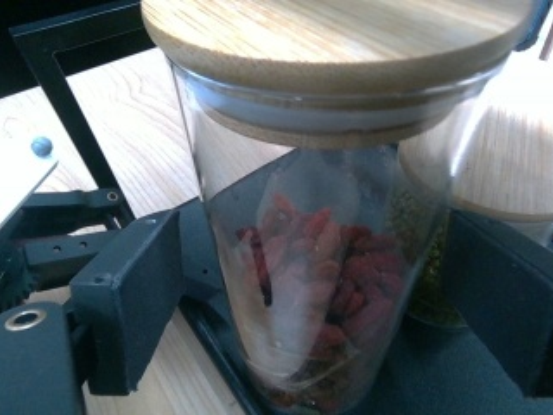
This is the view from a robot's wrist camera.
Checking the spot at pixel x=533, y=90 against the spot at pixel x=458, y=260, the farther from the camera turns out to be the spot at pixel x=533, y=90.
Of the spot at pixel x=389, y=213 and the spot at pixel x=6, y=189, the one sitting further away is the spot at pixel x=6, y=189.
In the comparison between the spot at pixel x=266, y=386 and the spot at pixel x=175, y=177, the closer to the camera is the spot at pixel x=266, y=386.
